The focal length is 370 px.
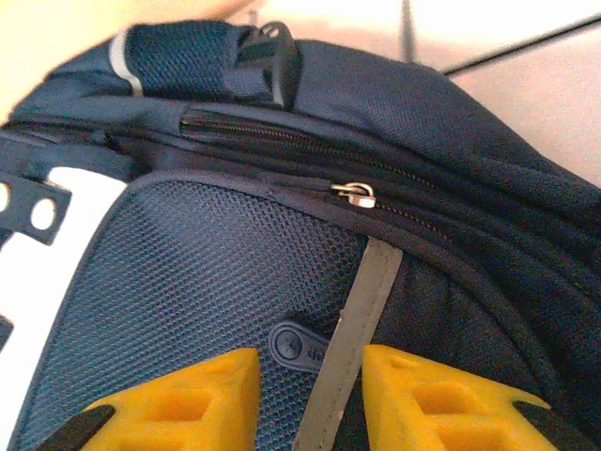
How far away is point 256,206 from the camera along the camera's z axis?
118 millimetres

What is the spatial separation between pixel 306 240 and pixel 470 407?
0.197 feet

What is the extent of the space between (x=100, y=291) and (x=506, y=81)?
0.166 metres

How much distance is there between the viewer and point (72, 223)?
0.160 meters

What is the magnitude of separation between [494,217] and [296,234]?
2.26 inches

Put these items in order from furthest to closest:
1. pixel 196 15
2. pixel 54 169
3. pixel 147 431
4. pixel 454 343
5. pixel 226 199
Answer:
pixel 196 15
pixel 54 169
pixel 226 199
pixel 454 343
pixel 147 431

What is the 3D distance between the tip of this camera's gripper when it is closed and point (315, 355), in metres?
0.007

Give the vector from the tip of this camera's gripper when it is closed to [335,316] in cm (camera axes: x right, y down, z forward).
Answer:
(0.8, -1.1, 0.9)

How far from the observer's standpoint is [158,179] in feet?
0.431

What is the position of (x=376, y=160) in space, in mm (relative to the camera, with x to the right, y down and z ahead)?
(25, -23, 122)

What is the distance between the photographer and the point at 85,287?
0.135 meters

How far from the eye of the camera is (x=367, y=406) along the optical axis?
8.6 centimetres

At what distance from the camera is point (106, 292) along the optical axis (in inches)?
5.16

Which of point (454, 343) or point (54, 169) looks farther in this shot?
point (54, 169)

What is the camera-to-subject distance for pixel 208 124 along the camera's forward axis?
0.468 feet

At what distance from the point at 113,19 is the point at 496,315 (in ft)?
1.132

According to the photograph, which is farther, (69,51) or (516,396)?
(69,51)

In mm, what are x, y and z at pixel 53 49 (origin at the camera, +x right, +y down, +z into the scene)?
(-223, -163, 333)

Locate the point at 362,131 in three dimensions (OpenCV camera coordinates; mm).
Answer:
(21, -33, 125)

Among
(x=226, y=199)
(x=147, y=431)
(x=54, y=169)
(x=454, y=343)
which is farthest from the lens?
(x=54, y=169)

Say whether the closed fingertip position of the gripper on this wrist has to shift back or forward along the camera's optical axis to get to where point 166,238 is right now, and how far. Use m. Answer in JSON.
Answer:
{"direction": "forward", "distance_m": 0.035}

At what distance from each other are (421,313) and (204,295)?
6.6cm

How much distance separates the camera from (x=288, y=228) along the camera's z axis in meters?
0.113

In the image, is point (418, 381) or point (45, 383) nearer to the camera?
point (418, 381)

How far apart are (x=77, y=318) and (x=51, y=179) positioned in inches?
3.01

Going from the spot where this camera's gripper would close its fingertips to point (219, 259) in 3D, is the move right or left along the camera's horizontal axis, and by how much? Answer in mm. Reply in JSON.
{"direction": "left", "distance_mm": 28}

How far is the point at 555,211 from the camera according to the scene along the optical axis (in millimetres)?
104
